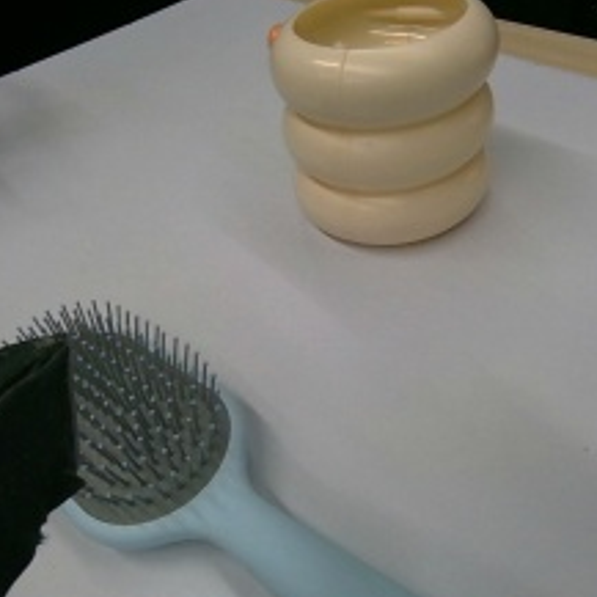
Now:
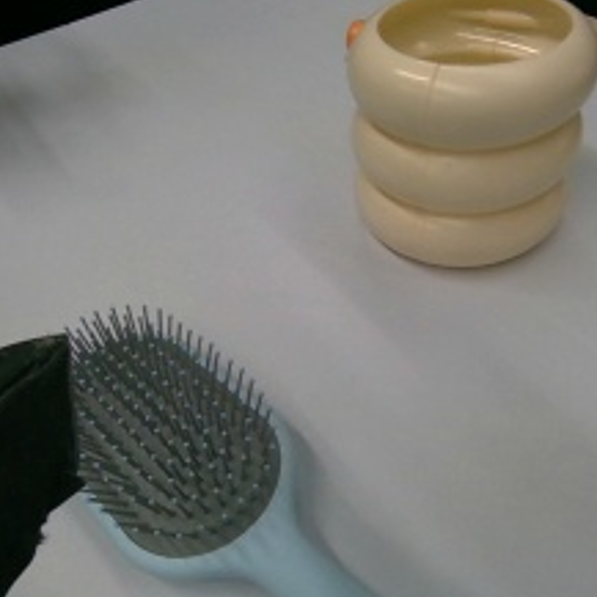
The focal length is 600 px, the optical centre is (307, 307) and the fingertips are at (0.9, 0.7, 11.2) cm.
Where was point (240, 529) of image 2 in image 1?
[194, 492]
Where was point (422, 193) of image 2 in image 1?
[351, 175]
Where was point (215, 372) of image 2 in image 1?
[162, 350]
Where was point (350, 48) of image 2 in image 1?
[271, 49]
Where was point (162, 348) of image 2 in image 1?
[110, 333]
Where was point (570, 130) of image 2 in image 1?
[481, 103]
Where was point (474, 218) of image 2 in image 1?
[402, 195]
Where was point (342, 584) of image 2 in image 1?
[297, 535]
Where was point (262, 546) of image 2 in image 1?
[217, 505]
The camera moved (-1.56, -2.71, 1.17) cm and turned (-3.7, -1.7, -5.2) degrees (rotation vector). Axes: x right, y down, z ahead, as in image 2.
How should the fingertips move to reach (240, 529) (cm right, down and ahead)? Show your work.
Match in image 1: (194, 492)
Lens distortion: small
Corrected for the turn = (194, 492) rotated by (3.7, 1.7, 5.2) degrees = (200, 440)
Shift in y = 440 - 529 = -89 px
Pixels from centre = 440 - 307 = 133 px
Depth = (focal length · move down - pixels from centre · move ahead) / shift = (600 · (-2.71) - 133 · 1.17) / (-89) = (-1626 - 155.61) / (-89) = -1781.61 / (-89) = 20.0 cm
Right of the camera = (x - centre x) · depth / focal length = (240 - 307) · 20.0 / 600 = -2.2 cm
Down from the camera = (y - centre y) · depth / focal length = (529 - 307) · 20.0 / 600 = 7.4 cm
Offset = (right, down, depth) - fingertips = (-2.2, 7.4, 20.0) - (0.9, 0.7, 11.2) = (-3.1, 6.7, 8.8) cm
Between the fingers? no
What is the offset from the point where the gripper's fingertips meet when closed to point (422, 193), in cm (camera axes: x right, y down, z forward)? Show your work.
Match in image 1: (351, 175)
Lens distortion: small
Corrected for the turn = (351, 175) rotated by (3.7, 1.7, 5.2) degrees = (384, 139)
Shift in y = 139 - 193 = -54 px
Pixels from centre = 139 - 307 = -168 px
Depth = (focal length · move down - pixels from centre · move ahead) / shift = (600 · (-2.71) - (-168) · 1.17) / (-54) = (-1626 - (-196.56)) / (-54) = -1429.44 / (-54) = 26.5 cm
Right of the camera = (x - centre x) · depth / focal length = (422 - 307) · 26.5 / 600 = 5.1 cm
Down from the camera = (y - centre y) · depth / focal length = (193 - 307) · 26.5 / 600 = -5.0 cm
Offset = (right, down, depth) - fingertips = (5.1, -5.0, 26.5) - (0.9, 0.7, 11.2) = (4.2, -5.7, 15.3) cm
Between the fingers? no
